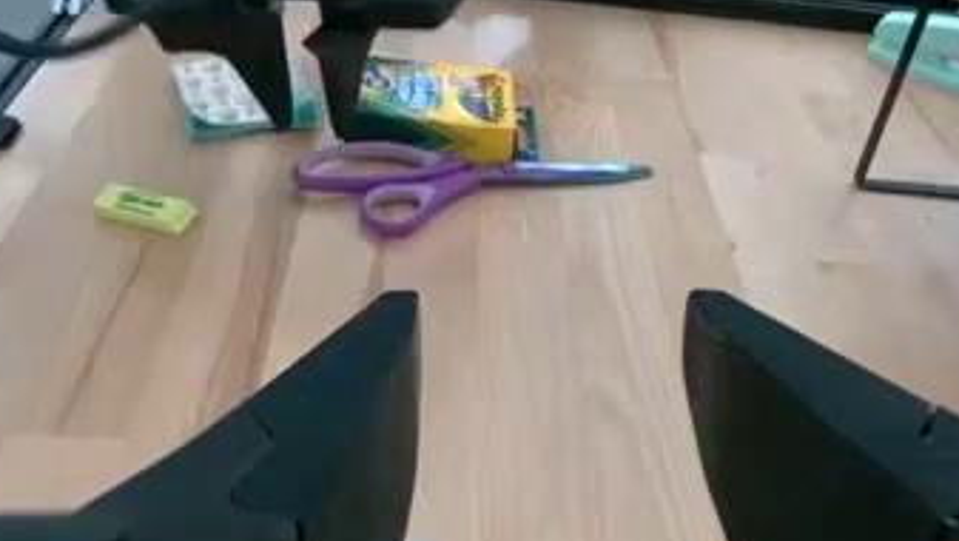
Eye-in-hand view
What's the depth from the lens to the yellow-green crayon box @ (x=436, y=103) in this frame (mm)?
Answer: roughly 536 millimetres
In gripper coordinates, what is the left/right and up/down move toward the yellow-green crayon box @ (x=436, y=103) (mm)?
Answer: left 26 millimetres, then down 99 millimetres
